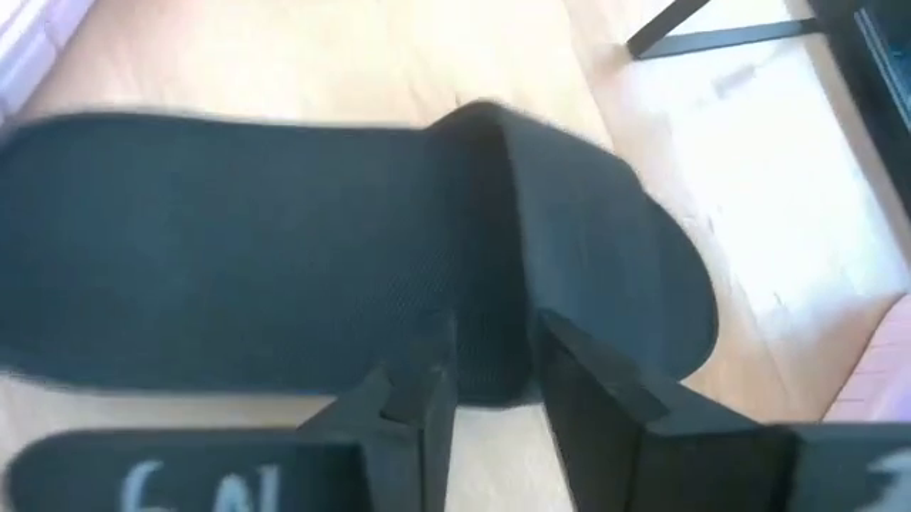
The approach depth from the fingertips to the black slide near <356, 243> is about 1.4 in.
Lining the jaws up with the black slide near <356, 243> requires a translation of 1.6 in to the left and 0.4 in up.
